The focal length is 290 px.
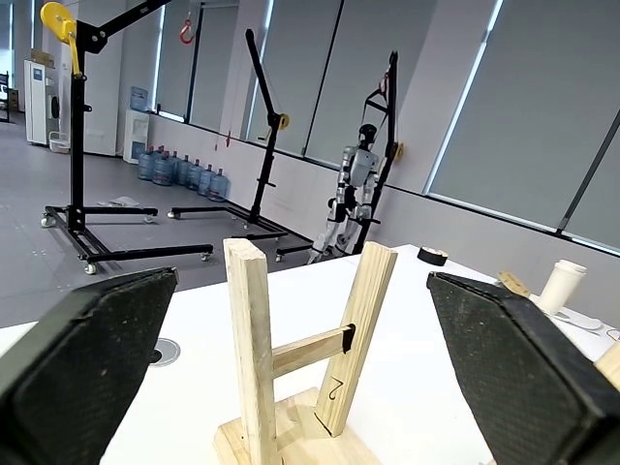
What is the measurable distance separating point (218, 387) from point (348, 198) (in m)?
1.92

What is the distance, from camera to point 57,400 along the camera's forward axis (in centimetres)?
5.6

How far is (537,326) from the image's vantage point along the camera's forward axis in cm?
6.2

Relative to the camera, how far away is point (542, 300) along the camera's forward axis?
39.18 inches

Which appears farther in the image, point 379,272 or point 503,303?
point 379,272

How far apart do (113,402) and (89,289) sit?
0.03 metres

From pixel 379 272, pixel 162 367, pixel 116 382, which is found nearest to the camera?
pixel 116 382

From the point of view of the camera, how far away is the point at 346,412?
11.38 inches

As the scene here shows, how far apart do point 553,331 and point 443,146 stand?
107.10 inches

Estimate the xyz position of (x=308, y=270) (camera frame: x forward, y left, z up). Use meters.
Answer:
(0.792, 0.004, -0.046)

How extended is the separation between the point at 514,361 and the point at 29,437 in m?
0.09

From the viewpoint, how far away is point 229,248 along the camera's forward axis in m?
0.17

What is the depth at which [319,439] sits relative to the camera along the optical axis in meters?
0.29

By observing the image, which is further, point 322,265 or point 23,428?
point 322,265

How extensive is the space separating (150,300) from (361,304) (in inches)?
7.68

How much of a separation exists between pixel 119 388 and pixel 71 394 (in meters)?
0.01

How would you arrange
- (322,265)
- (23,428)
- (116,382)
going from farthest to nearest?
(322,265), (116,382), (23,428)

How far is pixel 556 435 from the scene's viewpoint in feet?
0.18

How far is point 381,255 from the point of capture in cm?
24.2

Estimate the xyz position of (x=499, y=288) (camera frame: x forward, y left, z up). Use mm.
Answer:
(77, -50, -9)

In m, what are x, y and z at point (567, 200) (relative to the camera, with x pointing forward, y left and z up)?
(2.024, -1.770, 0.370)

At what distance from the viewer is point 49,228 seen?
7.134 feet

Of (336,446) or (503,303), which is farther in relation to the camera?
(336,446)
